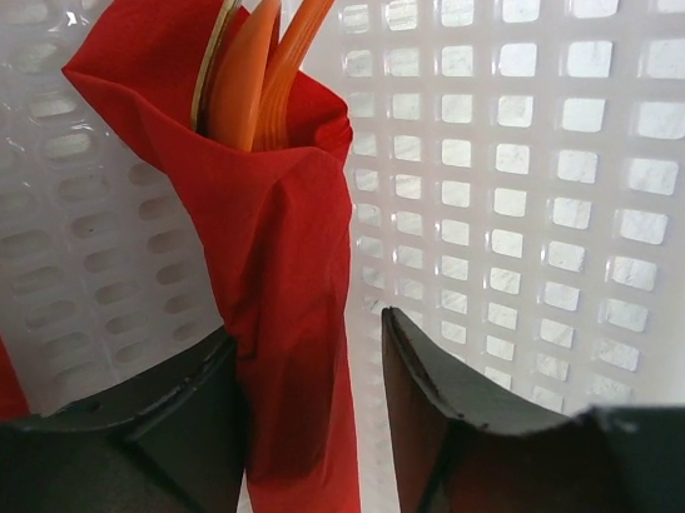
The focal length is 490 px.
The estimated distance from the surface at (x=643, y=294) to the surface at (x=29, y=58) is 14 cm.
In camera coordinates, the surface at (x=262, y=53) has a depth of 10 cm.
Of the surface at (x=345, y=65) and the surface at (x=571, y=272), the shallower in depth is the surface at (x=571, y=272).
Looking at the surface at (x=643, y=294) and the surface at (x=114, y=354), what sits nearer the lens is the surface at (x=643, y=294).
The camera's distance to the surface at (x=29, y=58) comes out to 10 cm.
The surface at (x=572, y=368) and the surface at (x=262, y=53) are 10 cm apart.
